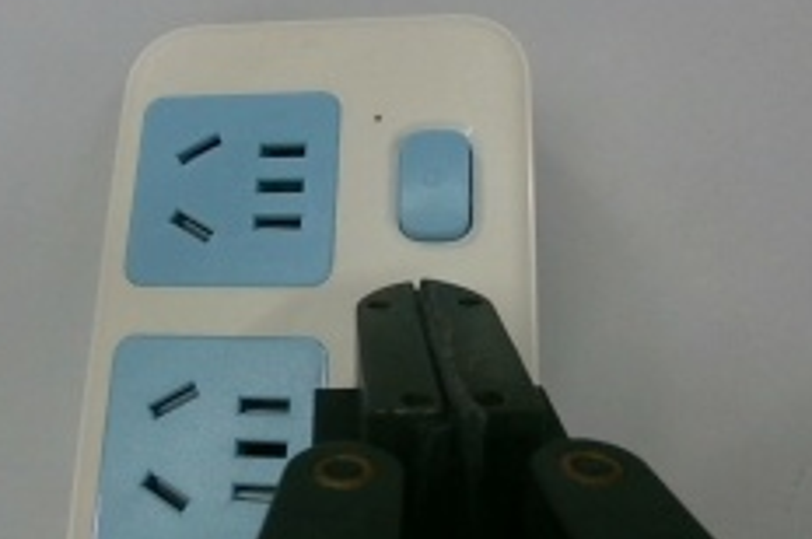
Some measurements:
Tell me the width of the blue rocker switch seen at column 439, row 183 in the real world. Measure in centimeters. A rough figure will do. 1
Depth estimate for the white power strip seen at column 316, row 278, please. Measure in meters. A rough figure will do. 0.12
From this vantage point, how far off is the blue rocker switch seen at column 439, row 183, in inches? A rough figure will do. 5
